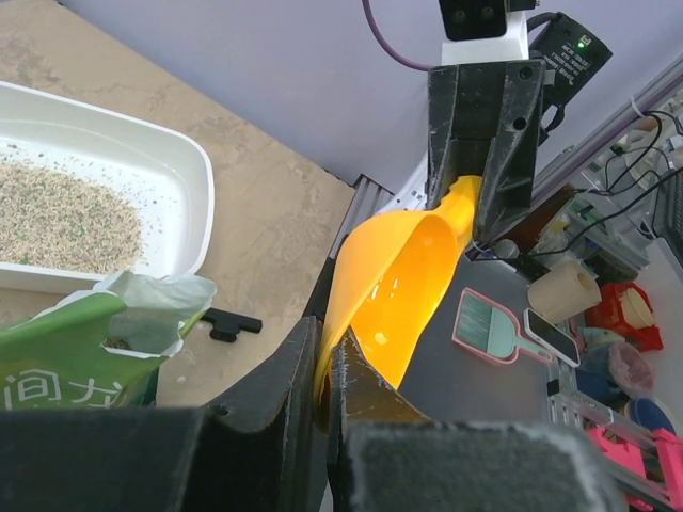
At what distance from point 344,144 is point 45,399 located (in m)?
0.70

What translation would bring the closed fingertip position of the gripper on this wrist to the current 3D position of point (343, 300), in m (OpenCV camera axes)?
(0.006, -0.011, -0.011)

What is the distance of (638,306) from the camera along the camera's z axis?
2.49 metres

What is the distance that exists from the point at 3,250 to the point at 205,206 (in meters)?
0.24

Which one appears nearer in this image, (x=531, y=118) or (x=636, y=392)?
(x=531, y=118)

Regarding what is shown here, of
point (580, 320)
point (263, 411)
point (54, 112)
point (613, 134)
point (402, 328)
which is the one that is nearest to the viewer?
point (263, 411)

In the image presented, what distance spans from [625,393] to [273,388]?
2304 millimetres

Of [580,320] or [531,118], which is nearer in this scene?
[531,118]

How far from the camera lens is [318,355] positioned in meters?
0.11

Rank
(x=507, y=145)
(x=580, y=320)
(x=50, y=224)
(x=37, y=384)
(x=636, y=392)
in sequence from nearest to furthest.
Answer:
(x=507, y=145)
(x=37, y=384)
(x=50, y=224)
(x=636, y=392)
(x=580, y=320)

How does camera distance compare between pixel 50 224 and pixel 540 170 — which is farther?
pixel 540 170

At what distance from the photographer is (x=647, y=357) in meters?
2.43

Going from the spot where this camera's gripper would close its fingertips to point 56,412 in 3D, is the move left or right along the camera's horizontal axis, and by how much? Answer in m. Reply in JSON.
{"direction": "left", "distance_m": 0.016}

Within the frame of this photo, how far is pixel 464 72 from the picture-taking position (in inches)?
11.02

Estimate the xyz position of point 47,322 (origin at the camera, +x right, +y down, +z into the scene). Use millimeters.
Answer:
(-155, 32, 211)

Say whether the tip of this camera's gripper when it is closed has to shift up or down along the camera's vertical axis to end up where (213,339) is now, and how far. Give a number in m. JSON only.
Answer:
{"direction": "down", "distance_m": 0.084}

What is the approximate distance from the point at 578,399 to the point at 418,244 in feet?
2.62

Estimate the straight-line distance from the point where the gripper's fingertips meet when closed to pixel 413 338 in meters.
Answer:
0.06

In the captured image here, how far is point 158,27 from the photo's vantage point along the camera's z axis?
797mm

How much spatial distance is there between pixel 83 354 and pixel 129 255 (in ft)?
1.07

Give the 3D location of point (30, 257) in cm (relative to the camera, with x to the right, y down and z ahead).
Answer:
(-38.3, -0.2, 49.6)

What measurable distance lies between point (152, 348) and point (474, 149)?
27.4 cm

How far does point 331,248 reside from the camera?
0.76 metres

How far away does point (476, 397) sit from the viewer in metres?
0.72

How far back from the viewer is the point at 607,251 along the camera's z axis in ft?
4.41

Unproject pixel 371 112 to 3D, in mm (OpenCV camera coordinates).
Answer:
(46, -286, 808)

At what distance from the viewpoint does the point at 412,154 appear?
2.788 feet
